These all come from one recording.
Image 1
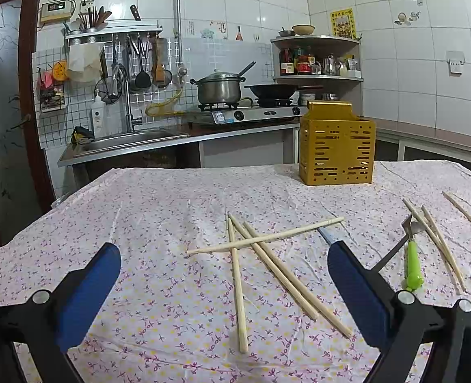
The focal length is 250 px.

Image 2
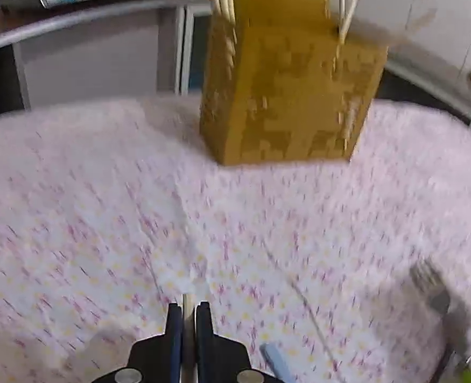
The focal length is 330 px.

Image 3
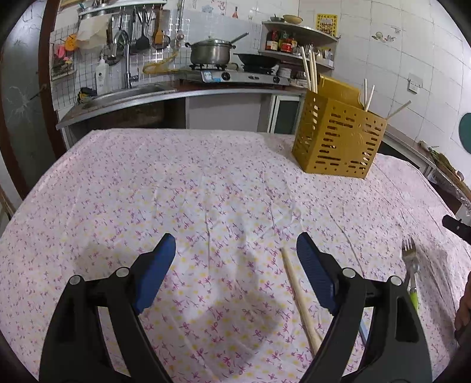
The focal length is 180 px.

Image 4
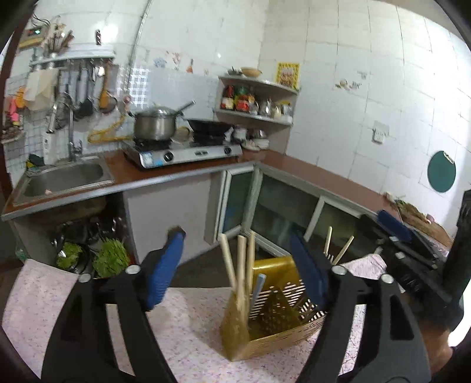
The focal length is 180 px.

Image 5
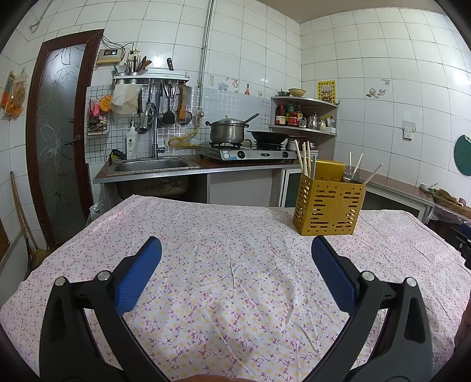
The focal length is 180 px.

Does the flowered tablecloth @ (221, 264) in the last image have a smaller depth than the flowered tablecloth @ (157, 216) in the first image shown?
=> Yes.
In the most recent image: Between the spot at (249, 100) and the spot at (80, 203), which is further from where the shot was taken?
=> The spot at (249, 100).
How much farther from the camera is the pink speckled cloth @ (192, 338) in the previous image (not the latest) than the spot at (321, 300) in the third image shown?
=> 0.141 m.
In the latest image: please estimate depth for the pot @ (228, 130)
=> 1.182 m.
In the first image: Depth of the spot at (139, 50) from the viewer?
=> 1.239 m.
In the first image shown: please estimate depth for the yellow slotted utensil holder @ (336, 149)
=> 0.461 m.
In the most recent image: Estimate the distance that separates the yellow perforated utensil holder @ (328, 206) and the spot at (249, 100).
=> 1.566 m.
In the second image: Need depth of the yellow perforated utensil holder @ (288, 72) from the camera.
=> 0.255 m.
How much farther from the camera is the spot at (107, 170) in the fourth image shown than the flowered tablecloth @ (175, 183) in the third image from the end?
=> 0.478 m.
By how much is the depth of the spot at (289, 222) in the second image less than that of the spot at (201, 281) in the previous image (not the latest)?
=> 0.819 m.
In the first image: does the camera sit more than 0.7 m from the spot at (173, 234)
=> No.
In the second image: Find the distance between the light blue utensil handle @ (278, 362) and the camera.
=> 0.169 m.
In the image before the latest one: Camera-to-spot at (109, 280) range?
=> 0.067 m.
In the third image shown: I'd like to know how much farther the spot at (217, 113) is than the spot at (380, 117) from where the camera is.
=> 0.740 m.
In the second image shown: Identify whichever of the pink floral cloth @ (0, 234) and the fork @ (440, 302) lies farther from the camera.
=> The fork.
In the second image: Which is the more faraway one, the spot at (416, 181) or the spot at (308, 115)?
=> The spot at (416, 181).
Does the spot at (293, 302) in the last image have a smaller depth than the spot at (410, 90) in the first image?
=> Yes.
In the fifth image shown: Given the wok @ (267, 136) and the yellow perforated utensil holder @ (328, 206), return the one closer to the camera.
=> The yellow perforated utensil holder.
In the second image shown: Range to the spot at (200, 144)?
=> 0.313 m.
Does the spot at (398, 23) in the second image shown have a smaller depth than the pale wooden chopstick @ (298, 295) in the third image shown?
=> No.
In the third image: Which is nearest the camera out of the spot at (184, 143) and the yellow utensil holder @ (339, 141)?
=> The yellow utensil holder @ (339, 141).
